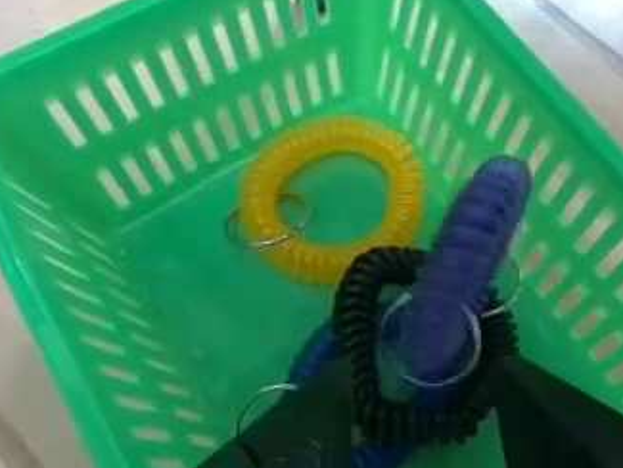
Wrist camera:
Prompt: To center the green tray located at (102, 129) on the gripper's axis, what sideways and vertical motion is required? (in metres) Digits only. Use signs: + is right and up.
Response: [-0.079, 0.039]

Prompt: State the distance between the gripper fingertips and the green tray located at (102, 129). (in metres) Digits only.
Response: 0.107

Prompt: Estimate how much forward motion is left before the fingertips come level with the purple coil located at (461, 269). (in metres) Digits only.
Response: 0.019

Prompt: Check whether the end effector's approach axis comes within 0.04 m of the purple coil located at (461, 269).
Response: yes

